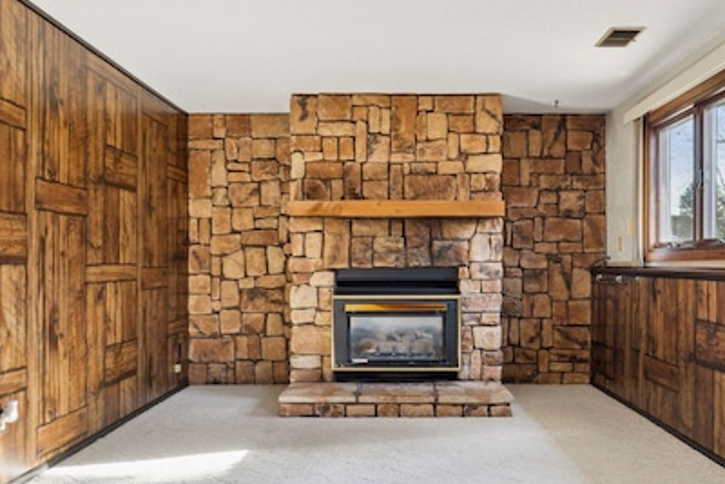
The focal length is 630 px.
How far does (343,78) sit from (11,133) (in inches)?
81.8

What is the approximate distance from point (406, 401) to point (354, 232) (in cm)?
130

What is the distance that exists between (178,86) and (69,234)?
1.56 metres

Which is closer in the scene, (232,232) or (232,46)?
(232,46)

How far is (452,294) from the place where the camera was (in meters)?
4.59

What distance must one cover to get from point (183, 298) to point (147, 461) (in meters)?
2.19

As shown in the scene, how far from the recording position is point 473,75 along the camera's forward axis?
419 cm

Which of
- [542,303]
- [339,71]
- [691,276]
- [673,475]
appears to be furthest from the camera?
[542,303]

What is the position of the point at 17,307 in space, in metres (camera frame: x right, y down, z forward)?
(-1.60, 0.31, 3.02)

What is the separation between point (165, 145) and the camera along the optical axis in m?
5.00

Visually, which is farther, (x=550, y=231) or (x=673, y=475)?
(x=550, y=231)

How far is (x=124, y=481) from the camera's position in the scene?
2.99 m

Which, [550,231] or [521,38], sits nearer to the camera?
[521,38]

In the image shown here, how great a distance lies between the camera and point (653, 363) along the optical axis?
12.8 feet

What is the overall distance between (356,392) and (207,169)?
2.38 metres

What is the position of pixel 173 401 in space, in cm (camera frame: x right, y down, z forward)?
(-140, 119, 472)

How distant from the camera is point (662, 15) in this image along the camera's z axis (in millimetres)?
3141

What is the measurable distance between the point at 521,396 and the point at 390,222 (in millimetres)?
1672

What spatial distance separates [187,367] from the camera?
5.38m

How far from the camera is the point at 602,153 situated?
5.23 metres

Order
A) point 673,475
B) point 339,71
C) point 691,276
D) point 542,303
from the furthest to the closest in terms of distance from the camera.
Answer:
point 542,303
point 339,71
point 691,276
point 673,475

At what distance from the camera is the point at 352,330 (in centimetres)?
458

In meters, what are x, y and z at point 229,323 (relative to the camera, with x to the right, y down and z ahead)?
(-1.12, 0.70, 5.40)
